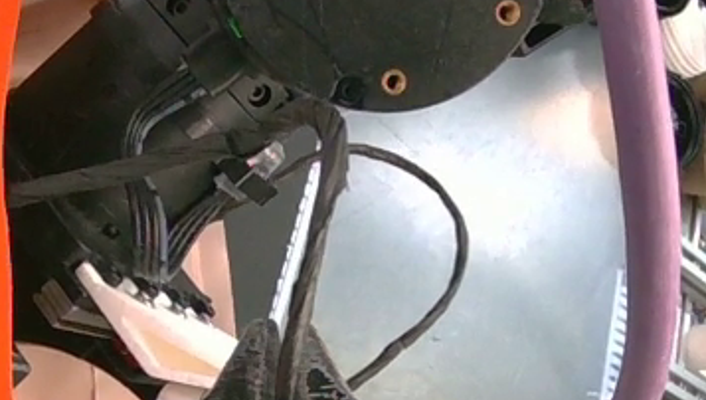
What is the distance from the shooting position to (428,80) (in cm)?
14.6

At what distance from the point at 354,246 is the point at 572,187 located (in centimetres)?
26.5

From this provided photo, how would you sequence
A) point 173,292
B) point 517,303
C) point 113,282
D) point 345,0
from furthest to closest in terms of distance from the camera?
point 517,303 → point 173,292 → point 113,282 → point 345,0

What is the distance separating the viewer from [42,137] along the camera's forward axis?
0.20 metres

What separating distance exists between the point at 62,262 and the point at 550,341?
58.3cm

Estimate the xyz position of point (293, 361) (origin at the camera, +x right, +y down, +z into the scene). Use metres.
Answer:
(-0.009, 0.023, 0.118)

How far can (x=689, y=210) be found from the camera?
2.916ft

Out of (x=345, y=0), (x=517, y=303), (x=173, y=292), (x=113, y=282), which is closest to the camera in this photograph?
(x=345, y=0)

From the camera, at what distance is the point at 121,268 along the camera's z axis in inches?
7.43

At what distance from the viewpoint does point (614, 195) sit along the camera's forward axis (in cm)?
80.4

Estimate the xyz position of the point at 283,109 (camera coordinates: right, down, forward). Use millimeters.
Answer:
(-17, -22, 209)

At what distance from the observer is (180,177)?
20.5 cm

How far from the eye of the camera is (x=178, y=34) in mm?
200

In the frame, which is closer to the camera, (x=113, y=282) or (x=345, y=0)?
(x=345, y=0)

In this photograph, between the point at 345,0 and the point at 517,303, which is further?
the point at 517,303

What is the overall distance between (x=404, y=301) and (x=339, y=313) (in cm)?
6.2

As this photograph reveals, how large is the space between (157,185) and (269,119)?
32mm

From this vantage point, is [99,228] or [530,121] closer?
[99,228]

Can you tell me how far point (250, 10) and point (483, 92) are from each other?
57.9cm

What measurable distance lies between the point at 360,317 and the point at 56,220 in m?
0.41

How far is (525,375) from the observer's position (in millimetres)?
680

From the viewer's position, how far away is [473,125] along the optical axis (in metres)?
0.69

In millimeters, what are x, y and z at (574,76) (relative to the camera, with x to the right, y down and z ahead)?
(199, -111, 792)
